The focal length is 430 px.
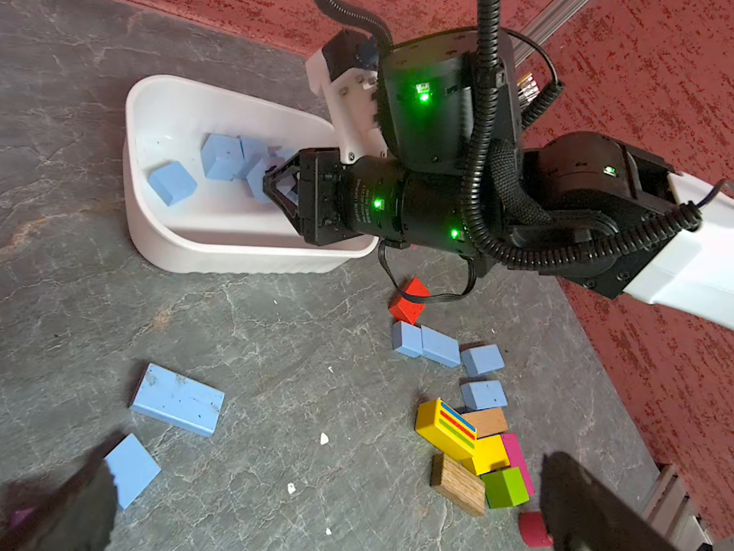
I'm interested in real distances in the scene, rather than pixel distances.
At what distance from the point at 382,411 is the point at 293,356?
0.351 feet

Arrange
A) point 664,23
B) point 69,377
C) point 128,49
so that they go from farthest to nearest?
1. point 664,23
2. point 128,49
3. point 69,377

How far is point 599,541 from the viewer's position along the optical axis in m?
0.084

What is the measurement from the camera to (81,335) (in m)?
0.292

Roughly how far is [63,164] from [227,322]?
0.182m

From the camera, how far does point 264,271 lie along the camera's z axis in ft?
1.329

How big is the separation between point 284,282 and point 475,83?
27.2 centimetres

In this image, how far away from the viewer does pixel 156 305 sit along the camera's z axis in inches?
13.17

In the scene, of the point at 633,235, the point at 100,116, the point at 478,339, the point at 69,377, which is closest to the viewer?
the point at 633,235

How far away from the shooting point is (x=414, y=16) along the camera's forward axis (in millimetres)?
669

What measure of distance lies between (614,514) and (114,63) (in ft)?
1.609

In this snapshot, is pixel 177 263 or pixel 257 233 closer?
pixel 177 263

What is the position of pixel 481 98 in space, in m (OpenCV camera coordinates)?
(0.055, -0.082, 0.211)

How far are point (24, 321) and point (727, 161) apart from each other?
89.5cm

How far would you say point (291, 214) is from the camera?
35.4 cm

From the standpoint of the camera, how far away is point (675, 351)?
2.517 feet

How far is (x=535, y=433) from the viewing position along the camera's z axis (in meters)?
0.593

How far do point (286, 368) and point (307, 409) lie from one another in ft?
0.123

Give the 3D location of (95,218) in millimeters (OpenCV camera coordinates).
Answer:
(-220, -43, 327)

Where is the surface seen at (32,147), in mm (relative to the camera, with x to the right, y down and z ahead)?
(-270, -96, 316)

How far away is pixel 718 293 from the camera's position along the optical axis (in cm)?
25.3

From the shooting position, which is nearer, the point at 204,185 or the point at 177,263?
the point at 177,263

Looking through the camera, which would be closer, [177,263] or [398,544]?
[177,263]
